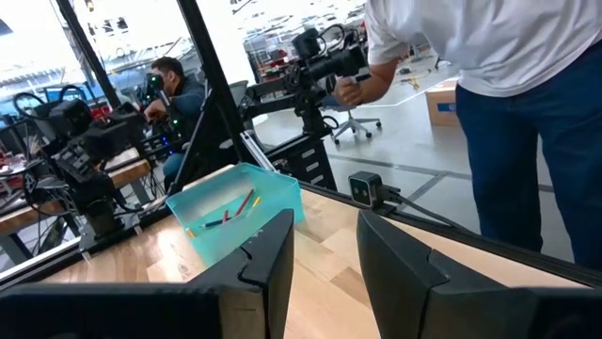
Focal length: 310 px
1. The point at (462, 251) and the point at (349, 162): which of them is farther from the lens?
The point at (349, 162).
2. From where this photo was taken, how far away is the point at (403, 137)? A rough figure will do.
3.2 m.
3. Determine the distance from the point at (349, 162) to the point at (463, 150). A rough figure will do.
1.0 m.
